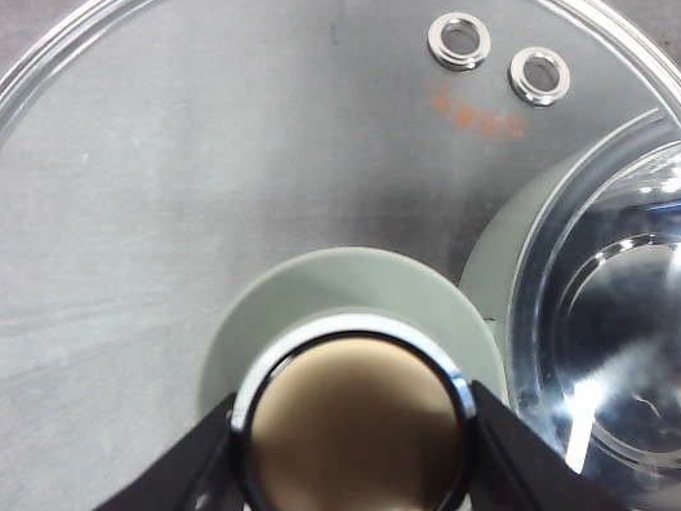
What's farther from the viewpoint: the point at (360, 229) or the point at (628, 38)?
Answer: The point at (360, 229), I'd say.
Find the depth of the point at (133, 403). (in inches)
Answer: About 16 inches.
how far away is the point at (356, 376) from the camera in this shot
(in inches)
Answer: Maybe 4 inches.
Where along the depth axis is the point at (56, 506), counting from the camera in inches?
Answer: About 15 inches.
How far does the camera sit from the point at (263, 66) in inches?
Answer: Depth: 17 inches.
Range to the point at (593, 61) in inches?
Answer: About 16 inches from the camera.
